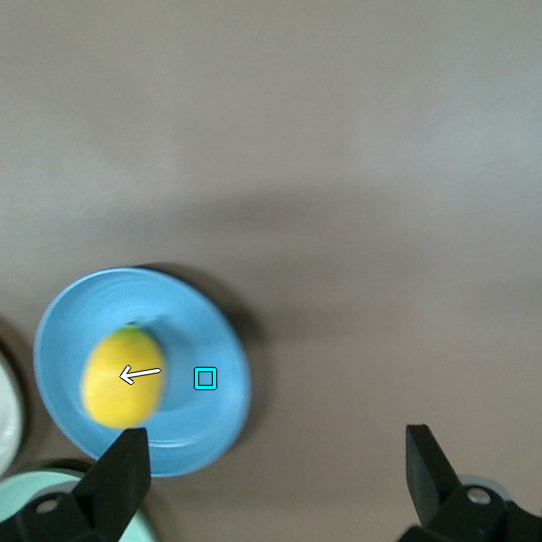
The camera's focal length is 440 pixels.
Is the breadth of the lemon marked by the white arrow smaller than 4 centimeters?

no

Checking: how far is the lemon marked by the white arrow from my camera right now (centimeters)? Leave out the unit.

34.3

